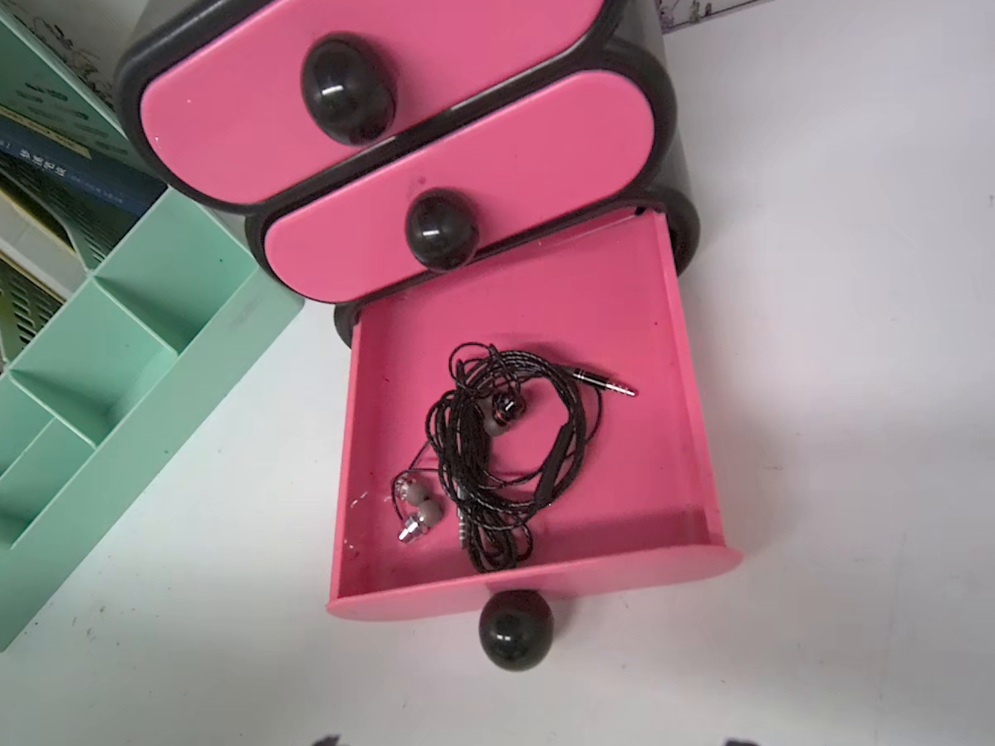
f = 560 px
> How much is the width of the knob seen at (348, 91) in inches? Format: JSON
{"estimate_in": 1.1}
